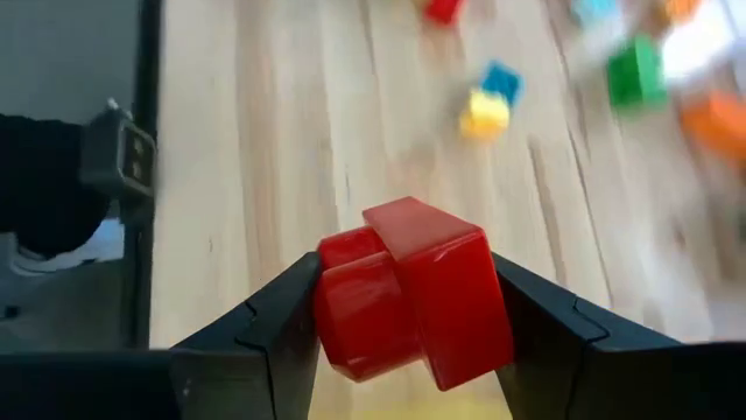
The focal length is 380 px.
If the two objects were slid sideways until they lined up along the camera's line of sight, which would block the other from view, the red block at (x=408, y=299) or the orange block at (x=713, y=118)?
the red block

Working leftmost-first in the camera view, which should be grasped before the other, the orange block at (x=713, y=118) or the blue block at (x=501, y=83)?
the blue block

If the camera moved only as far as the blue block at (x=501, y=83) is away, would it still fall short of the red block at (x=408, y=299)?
no

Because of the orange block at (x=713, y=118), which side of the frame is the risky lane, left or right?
right

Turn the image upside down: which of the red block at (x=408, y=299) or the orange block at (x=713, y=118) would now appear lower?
the orange block

